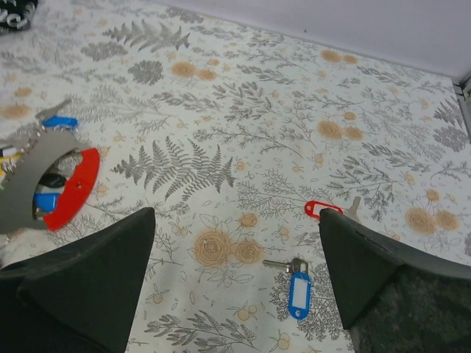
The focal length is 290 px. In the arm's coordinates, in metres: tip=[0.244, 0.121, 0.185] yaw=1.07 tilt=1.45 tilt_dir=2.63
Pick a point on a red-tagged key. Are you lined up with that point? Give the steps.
Red-tagged key: at (313, 207)
Spot straight below the gripper: (217, 291)
Offset right in the image ≈ 0.118 m
Offset up in the image ≈ 0.106 m
Image right, in the arm's axes = (cos(yaw), sin(yaw)) = (cos(1.07), sin(1.07)) = (0.480, 0.877)
Image up, in the arm's axes = (-sin(yaw), cos(yaw)) = (-0.877, 0.480)
Move = offset right × image right + offset up × image up = 0.118 × (0.480, 0.877) + 0.106 × (-0.877, 0.480) = (-0.036, 0.154) m
New position = tip + move = (0.244, 0.121) + (-0.036, 0.154) = (0.208, 0.275) m
Distance to move = √((-0.036)² + 0.154²) = 0.158 m
Lined up (within 0.02 m)? 0.158 ≥ 0.02, so no
